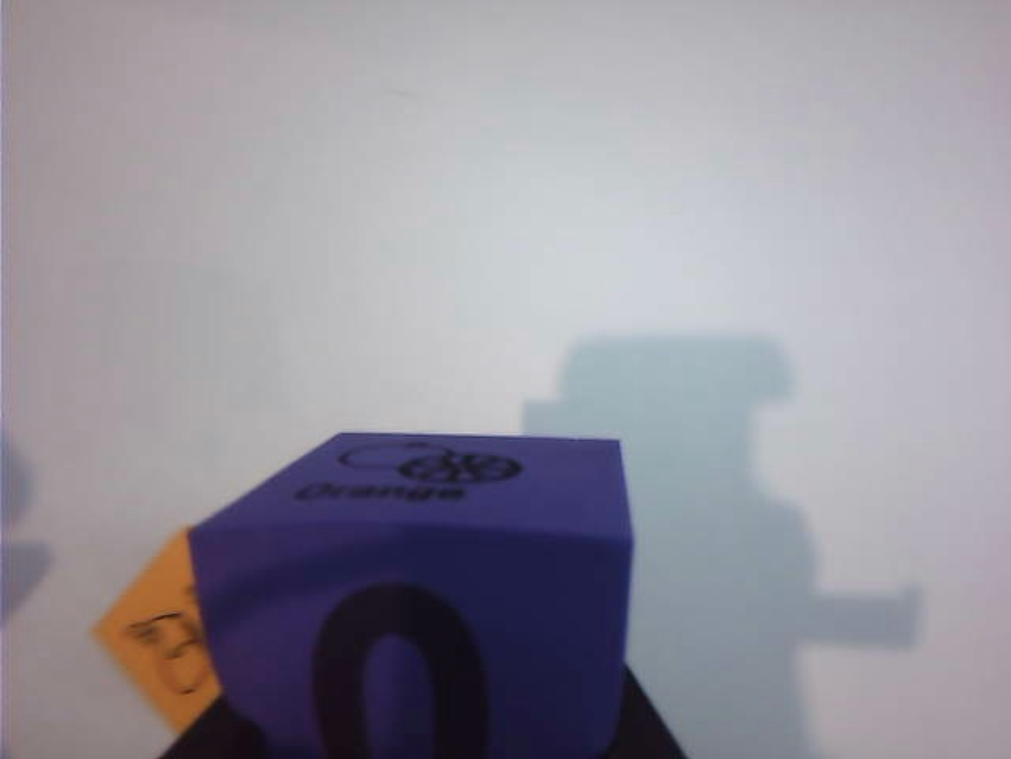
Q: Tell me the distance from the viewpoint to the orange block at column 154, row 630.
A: 9.6 inches
